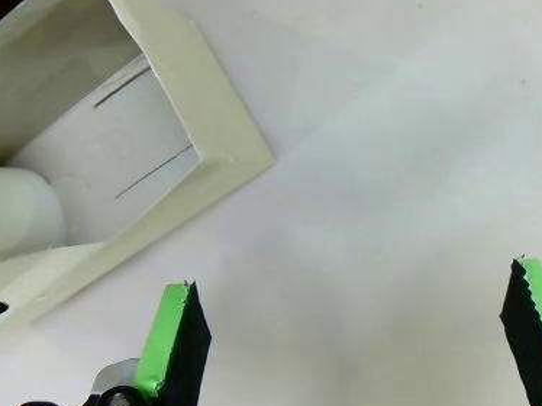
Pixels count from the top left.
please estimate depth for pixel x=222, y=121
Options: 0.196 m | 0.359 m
0.196 m
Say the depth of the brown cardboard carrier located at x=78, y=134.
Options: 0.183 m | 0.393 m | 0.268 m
0.268 m
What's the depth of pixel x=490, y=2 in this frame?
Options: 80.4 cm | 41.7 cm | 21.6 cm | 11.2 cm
21.6 cm
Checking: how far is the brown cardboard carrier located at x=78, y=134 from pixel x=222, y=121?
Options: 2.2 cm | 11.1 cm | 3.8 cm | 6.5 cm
11.1 cm
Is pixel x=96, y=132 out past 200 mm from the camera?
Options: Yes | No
Yes
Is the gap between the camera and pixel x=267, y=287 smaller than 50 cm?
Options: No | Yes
Yes
